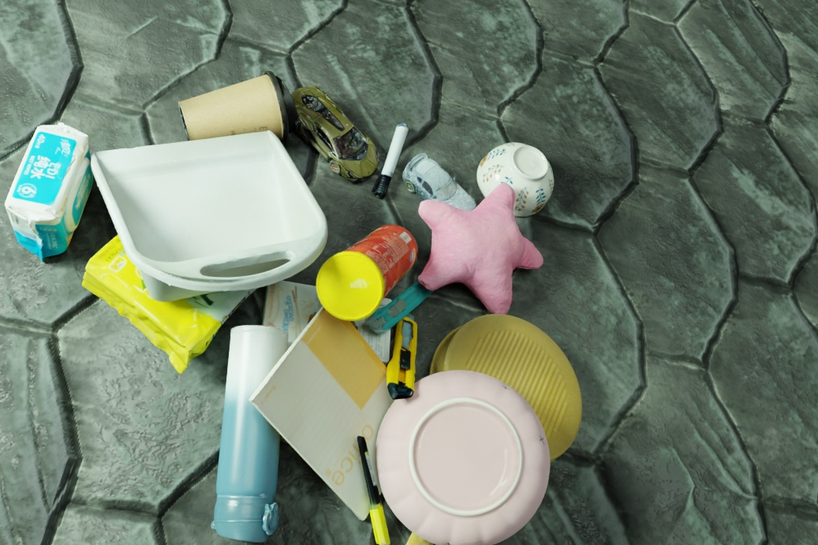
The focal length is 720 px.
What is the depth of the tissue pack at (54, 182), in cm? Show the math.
Edges: (75, 129), (26, 249)
Real span across the view ≈ 14.8 cm
Span in pixels = √((75 - 26)² + (249 - 129)²) = 130 px
Distance = focal length · real span / span in pixels = 720 · 14.8 / 130 = 82.0 cm
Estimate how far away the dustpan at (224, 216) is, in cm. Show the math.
Edges: (115, 229), (318, 202)
Real span across the view ≈ 21.7 cm
Span in pixels = √((318 - 115)² + (229 - 202)²) = 205 px
Distance = focal length · real span / span in pixels = 720 · 21.7 / 205 = 76.2 cm
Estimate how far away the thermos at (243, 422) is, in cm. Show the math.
Edges: (255, 326), (243, 541)
Real span across the view ≈ 22.9 cm
Span in pixels = √((255 - 243)² + (541 - 326)²) = 215 px
Distance = focal length · real span / span in pixels = 720 · 22.9 / 215 = 76.7 cm
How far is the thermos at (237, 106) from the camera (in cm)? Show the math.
Edges: (187, 135), (292, 100)
Real span across the view ≈ 14.4 cm
Span in pixels = √((292 - 187)² + (135 - 100)²) = 111 px
Distance = focal length · real span / span in pixels = 720 · 14.4 / 111 = 93.4 cm
